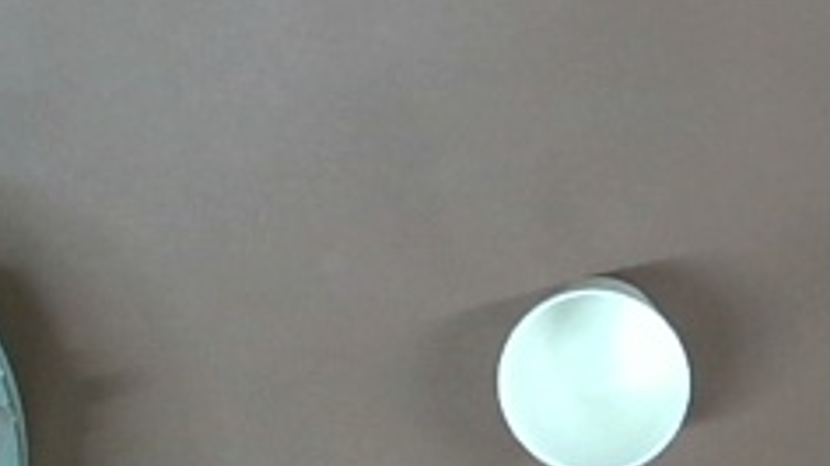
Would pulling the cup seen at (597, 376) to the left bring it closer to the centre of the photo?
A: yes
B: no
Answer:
A: yes
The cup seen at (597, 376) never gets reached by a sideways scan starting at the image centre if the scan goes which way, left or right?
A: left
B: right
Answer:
A: left
